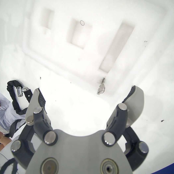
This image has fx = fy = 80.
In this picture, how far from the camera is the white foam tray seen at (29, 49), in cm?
That's 21.2 cm.

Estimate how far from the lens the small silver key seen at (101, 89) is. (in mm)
Maybe 181 mm.

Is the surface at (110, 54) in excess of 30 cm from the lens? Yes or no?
No.

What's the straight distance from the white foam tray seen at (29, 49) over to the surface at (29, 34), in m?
Around 0.042 m.

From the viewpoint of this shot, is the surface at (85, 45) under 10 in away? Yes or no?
Yes.

